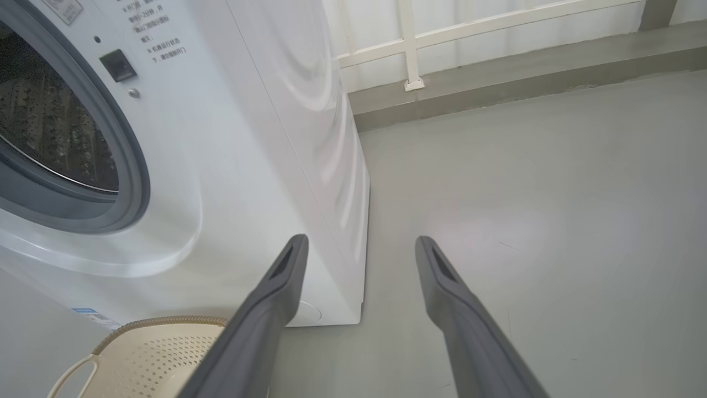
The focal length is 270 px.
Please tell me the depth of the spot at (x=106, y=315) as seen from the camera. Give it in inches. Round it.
approx. 20 in
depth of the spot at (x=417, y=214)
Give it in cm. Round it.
approx. 64 cm
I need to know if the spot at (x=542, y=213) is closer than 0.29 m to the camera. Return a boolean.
false
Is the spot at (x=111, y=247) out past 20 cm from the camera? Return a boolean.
true
